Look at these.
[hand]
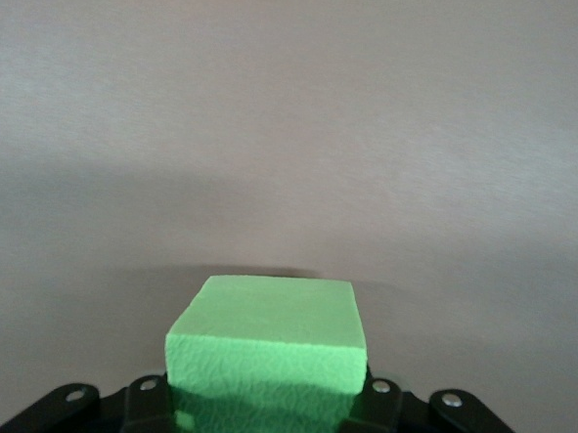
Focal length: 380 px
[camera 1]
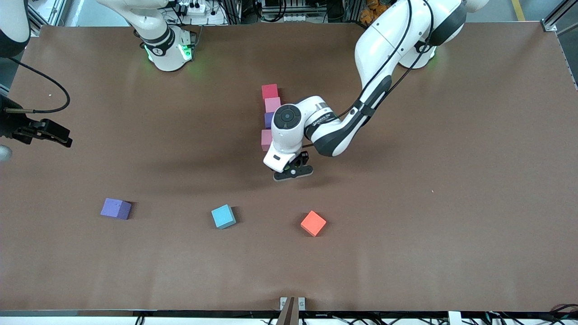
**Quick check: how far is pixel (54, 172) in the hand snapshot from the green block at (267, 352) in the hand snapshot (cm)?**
14.4 cm

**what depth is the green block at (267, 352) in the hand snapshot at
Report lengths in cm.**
11.0 cm

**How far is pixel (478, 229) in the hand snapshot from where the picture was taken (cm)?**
18.8 cm

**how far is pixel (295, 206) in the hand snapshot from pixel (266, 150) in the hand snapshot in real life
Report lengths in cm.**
3.1 cm

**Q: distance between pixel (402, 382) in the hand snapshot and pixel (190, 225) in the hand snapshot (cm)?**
13.6 cm

